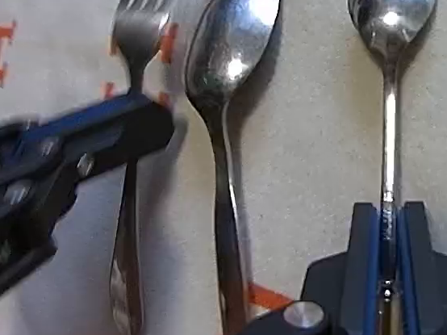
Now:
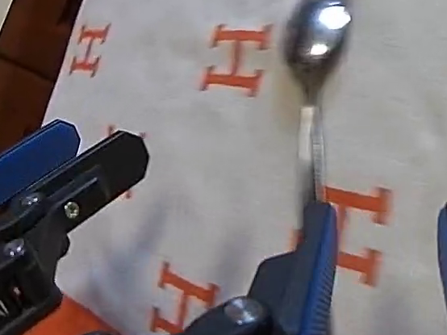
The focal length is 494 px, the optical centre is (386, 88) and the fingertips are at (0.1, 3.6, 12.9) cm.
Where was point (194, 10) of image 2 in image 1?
[95, 2]
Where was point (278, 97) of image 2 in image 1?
[190, 135]
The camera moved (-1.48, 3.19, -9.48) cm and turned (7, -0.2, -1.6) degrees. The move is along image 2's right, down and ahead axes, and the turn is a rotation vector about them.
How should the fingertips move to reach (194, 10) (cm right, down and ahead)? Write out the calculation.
Same point in image 1: (95, 2)
Lens distortion: too large to triangulate
Depth by eye: about 31.6 cm
Right of the camera: about -13.0 cm
Down from the camera: about -5.3 cm
From the fingertips = (right, down, depth) - fingertips = (-13.0, -5.3, 31.6) - (0.1, 3.6, 12.9) = (-13.1, -8.9, 18.7) cm
Between the fingers? no
